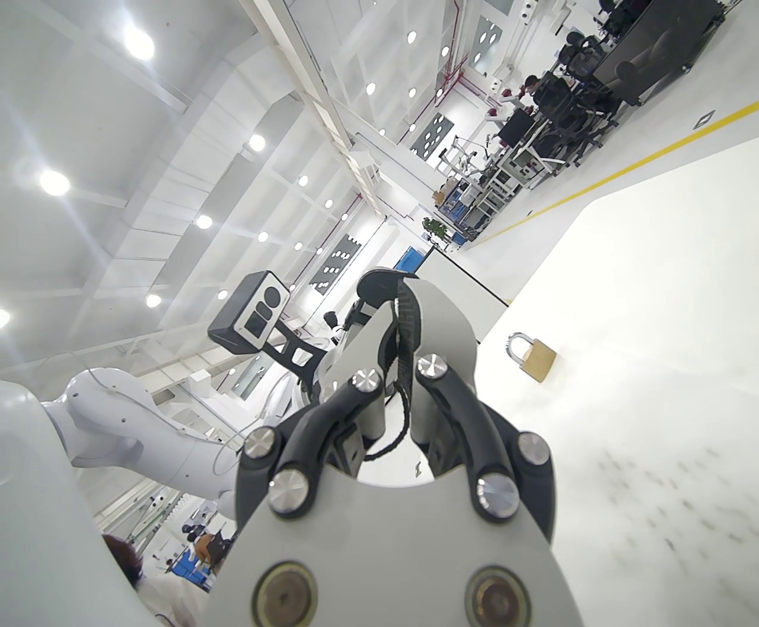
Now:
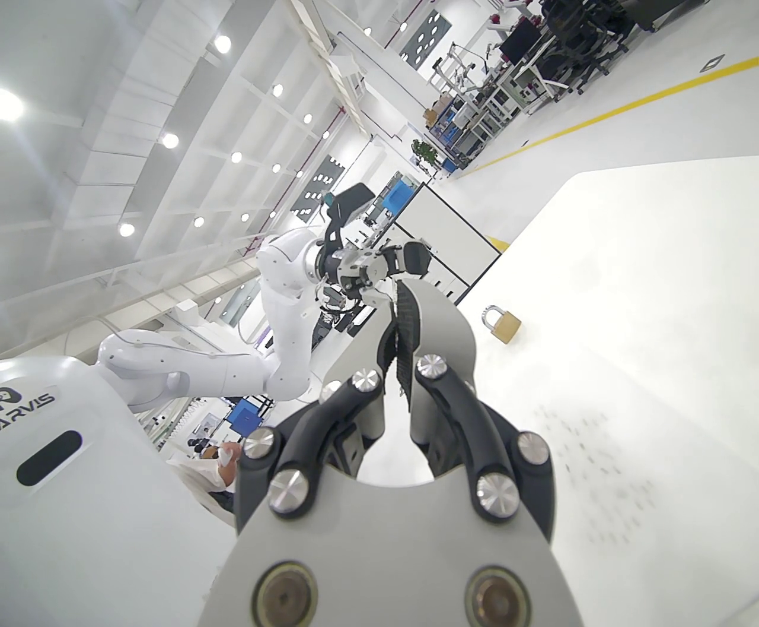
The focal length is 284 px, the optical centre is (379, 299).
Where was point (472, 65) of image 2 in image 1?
[474, 153]
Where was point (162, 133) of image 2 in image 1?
[198, 216]
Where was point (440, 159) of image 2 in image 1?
[449, 233]
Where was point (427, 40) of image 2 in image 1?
[433, 138]
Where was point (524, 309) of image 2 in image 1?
[555, 337]
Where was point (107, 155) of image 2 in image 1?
[144, 232]
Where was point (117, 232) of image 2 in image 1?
[143, 302]
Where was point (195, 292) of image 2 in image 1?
[211, 362]
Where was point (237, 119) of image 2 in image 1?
[265, 204]
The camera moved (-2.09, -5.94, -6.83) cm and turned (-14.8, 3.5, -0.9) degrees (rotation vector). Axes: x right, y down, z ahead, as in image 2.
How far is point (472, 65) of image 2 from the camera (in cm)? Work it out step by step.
Same point in image 1: (474, 153)
Lens distortion: too large to triangulate
Estimated depth ≈ 533.8 cm
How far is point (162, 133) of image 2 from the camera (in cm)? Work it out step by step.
Same point in image 1: (198, 216)
Lens distortion: too large to triangulate
Estimated depth ≈ 315.6 cm
